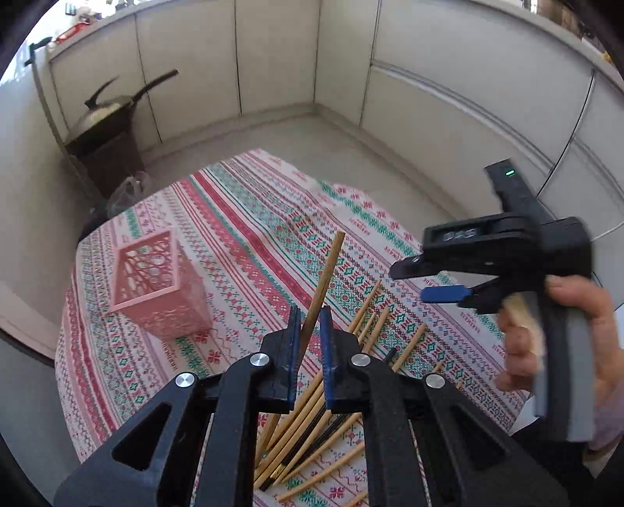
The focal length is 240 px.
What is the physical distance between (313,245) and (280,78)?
3.470 ft

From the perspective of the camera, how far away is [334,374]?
0.072 metres

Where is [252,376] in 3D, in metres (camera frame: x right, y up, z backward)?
(-0.019, -0.038, -0.066)

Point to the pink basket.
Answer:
(157, 281)

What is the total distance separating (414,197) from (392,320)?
69.2 centimetres

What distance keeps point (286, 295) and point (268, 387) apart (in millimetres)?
223

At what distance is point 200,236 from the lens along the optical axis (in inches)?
12.82

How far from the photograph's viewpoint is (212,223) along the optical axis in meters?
0.341

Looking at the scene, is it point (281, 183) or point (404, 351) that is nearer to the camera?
point (404, 351)

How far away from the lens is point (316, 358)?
245 millimetres

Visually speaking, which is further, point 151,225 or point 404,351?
point 151,225

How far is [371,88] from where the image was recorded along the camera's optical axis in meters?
0.777

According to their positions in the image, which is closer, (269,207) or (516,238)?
(516,238)

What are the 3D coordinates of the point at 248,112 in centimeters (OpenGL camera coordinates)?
(-31.8, 70.8, -101.8)

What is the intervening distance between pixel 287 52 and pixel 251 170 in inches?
35.41

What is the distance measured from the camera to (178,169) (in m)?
0.873

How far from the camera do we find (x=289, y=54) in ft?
2.798

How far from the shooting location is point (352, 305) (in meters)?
0.285
